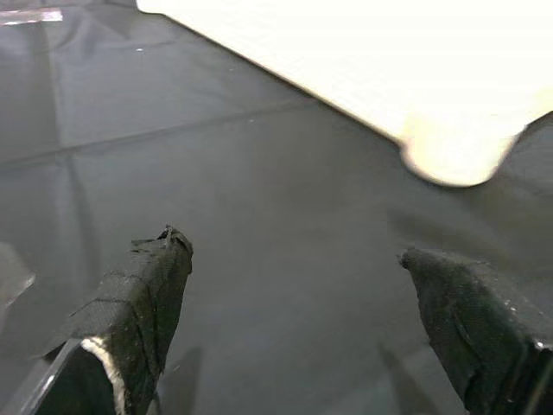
I need to know: is the spot at (408, 98) over 11 cm from the camera? yes
Report the depth value at the spot at (529, 162). In cm, please. The spot at (529, 162) sits about 26.1 cm away.
closer to camera: the spot at (180, 19) or the spot at (166, 272)? The spot at (166, 272) sits closer.
Depth estimate for the spot at (325, 169), please. In cm, please. The depth is 24.4 cm.
